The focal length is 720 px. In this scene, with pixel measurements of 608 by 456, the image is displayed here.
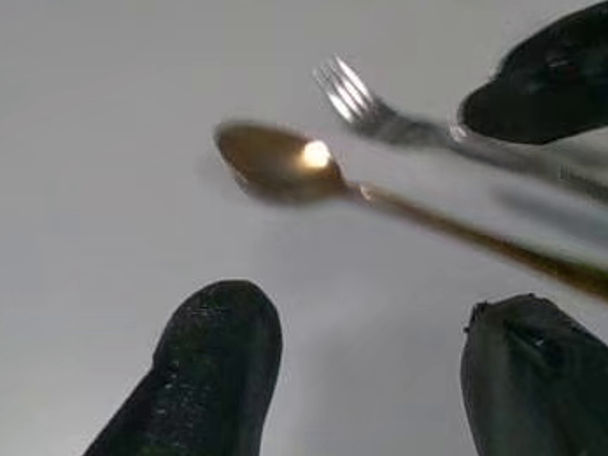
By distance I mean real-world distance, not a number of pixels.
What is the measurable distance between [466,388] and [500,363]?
0.023 m

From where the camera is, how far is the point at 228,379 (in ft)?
0.238

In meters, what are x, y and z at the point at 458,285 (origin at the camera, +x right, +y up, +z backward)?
(0.057, -0.021, -0.260)

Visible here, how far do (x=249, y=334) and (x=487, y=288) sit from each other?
18.9 centimetres

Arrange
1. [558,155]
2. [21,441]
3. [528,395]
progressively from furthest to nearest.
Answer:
[558,155]
[21,441]
[528,395]

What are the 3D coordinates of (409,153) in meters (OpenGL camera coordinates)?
(0.047, 0.033, -0.322)

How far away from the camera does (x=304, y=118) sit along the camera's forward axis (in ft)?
1.159

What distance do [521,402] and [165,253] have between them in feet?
0.759

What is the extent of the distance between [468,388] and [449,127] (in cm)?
23.9

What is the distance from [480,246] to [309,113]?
12.3 centimetres

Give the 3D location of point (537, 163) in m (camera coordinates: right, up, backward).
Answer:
(0.100, 0.027, -0.305)

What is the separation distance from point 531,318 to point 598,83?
172mm

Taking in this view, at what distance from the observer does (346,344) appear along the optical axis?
246mm

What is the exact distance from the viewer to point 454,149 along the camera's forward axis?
31.9cm

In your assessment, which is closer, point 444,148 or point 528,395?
point 528,395

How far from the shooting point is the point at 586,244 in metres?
0.268

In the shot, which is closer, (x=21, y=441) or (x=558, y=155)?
(x=21, y=441)

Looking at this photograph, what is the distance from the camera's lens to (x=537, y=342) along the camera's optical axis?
79 millimetres

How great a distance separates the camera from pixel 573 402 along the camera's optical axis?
69 millimetres

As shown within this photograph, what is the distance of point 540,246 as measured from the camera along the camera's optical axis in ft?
0.884

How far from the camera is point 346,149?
0.329m

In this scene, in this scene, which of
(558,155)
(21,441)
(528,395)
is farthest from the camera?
(558,155)
